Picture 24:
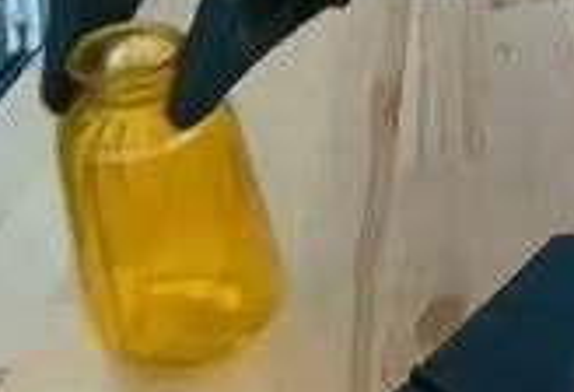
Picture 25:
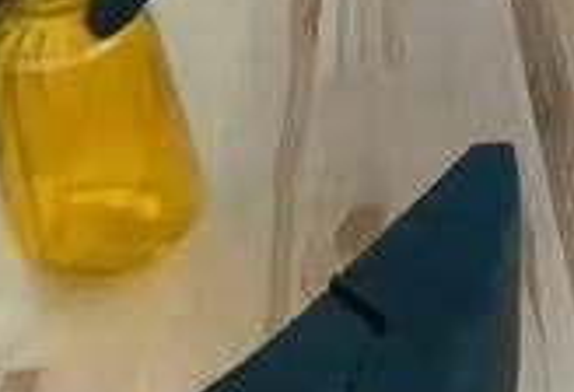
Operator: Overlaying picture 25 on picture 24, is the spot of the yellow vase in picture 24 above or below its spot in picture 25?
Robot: Below.
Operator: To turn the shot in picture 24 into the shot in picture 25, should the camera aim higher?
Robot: No.
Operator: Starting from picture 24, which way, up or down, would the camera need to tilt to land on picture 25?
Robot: Down.
